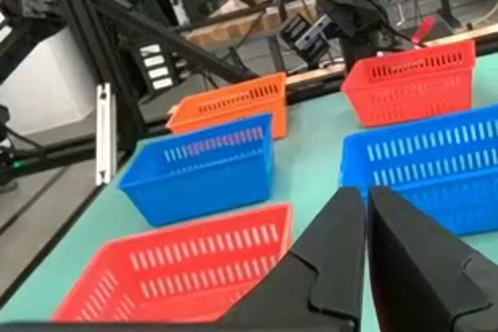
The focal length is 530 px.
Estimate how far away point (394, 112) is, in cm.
57.7
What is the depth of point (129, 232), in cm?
51.1
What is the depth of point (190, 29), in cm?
160.5
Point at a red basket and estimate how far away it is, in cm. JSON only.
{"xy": [403, 86], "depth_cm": 56.2}
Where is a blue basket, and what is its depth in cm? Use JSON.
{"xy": [476, 190], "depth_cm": 36.5}
